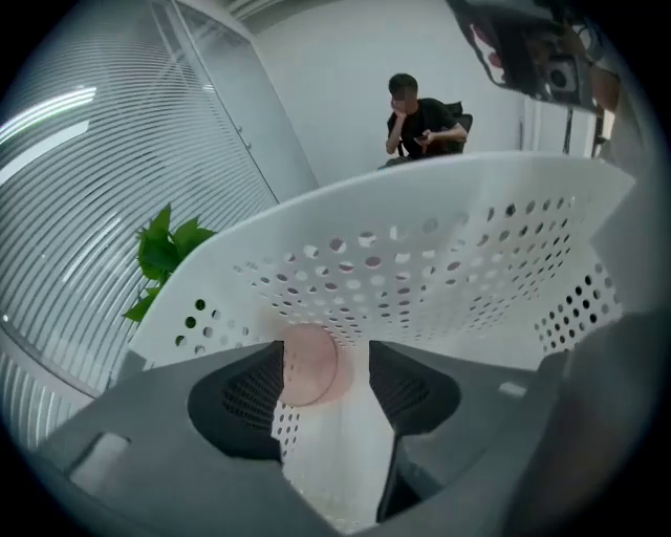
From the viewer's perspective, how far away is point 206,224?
1.478ft

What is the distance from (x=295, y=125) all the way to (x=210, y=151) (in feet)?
4.68

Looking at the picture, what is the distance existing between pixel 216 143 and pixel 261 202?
370 mm

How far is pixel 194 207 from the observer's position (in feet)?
1.34

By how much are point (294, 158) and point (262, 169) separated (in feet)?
2.14

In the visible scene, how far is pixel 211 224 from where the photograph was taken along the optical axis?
47.1 centimetres

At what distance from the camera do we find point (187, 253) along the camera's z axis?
239 mm

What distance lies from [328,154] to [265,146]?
0.99 metres

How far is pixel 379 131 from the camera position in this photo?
4.749ft

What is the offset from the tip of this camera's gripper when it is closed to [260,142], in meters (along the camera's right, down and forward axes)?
(-0.493, -0.870, 0.709)

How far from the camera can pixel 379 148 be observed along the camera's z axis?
5.175 ft

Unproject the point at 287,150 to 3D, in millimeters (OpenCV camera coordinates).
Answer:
(-421, -1044, 1199)

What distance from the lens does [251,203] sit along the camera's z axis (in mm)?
690

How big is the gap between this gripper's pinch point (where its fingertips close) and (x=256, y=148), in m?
1.13

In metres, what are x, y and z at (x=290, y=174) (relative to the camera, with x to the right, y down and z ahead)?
(-0.366, -0.770, 1.184)

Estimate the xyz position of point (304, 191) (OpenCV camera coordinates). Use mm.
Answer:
(-287, -717, 1403)

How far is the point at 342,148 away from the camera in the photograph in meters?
1.59

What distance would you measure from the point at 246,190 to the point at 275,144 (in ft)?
2.16

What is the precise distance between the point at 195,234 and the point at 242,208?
43.6cm

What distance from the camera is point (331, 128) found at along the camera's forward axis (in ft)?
4.73
